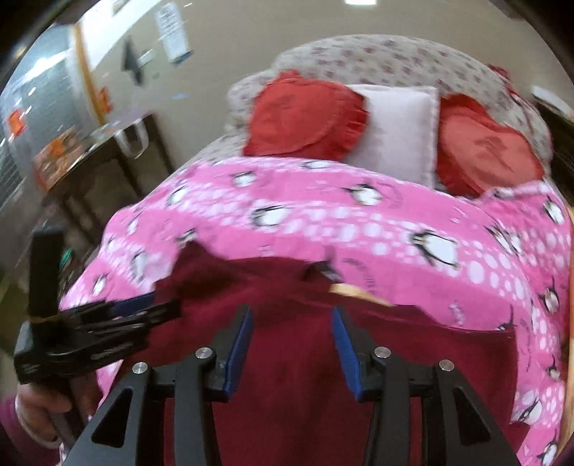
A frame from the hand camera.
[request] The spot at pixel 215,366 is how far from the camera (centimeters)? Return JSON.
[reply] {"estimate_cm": 6.9}
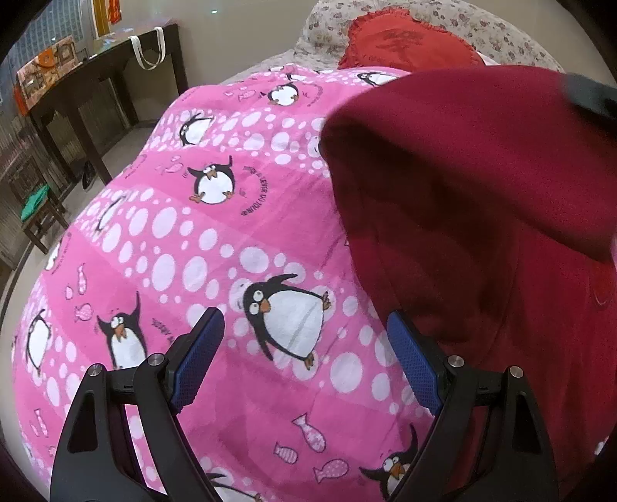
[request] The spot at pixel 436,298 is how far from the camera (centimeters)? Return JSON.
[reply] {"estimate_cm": 10.8}
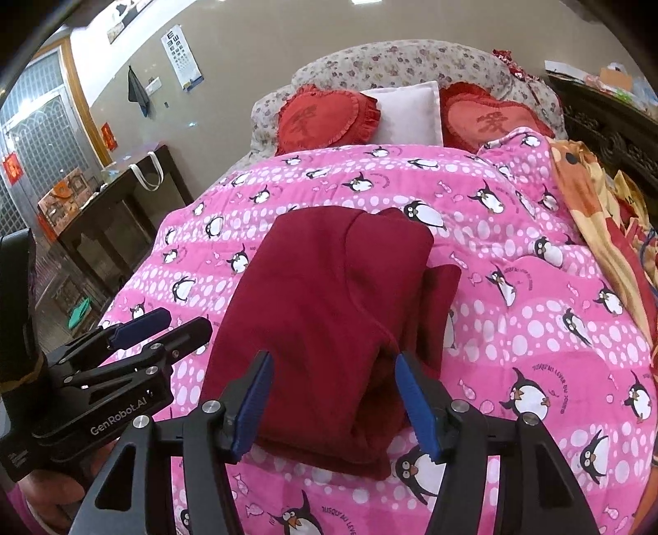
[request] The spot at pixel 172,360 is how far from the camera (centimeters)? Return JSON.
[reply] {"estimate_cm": 12.3}
